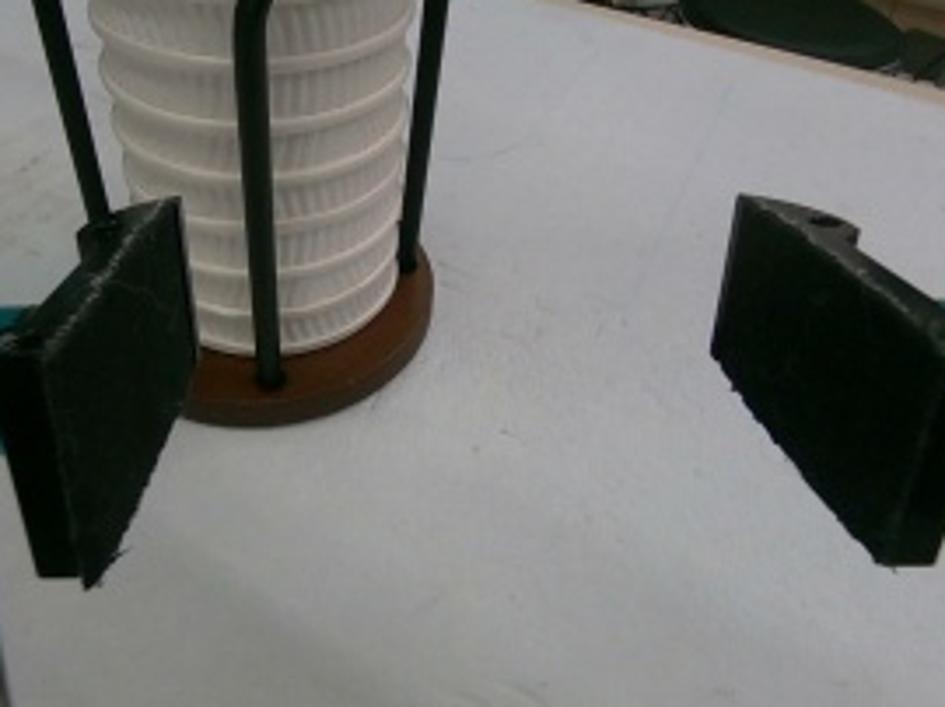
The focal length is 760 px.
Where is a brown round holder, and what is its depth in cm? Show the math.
Pixel: (337, 376)
Edges: (191, 415), (428, 310)
Apparent size = √((428 − 191)² + (415 − 310)²) = 259 px
Real size ≈ 7.5 cm
Distance from the camera = focal length × real size / apparent size = 760 × 7.5 / 259 = 22.0 cm
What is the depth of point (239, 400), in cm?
20.0
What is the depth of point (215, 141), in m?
0.169
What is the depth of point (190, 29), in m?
0.154
